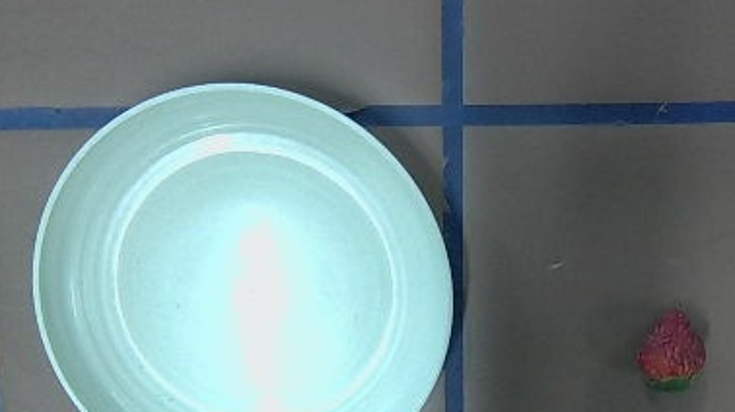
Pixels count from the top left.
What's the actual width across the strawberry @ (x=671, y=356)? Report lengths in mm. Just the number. 31
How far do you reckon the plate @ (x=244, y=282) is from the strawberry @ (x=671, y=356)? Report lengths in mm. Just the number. 211
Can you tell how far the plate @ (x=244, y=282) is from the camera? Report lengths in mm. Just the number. 447
